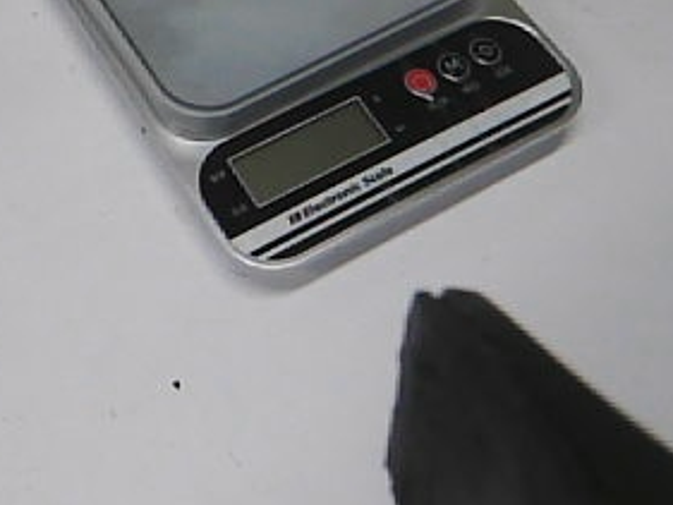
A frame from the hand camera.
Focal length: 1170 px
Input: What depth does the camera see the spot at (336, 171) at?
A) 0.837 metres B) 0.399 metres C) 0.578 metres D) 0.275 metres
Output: B) 0.399 metres
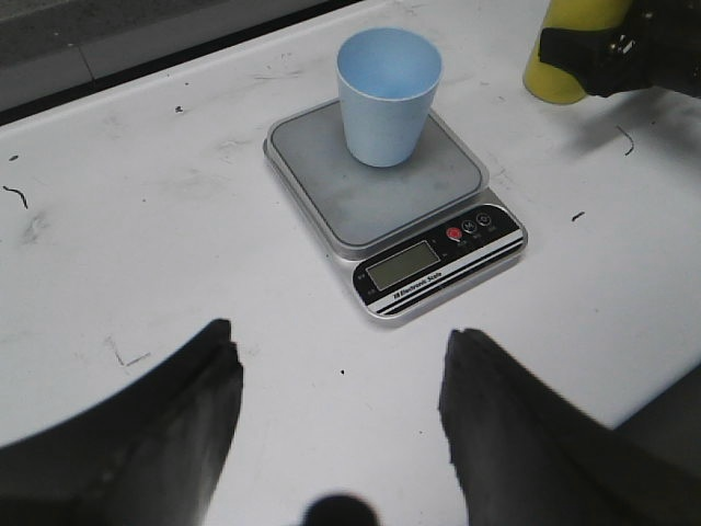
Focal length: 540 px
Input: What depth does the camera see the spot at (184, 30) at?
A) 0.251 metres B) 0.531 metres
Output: B) 0.531 metres
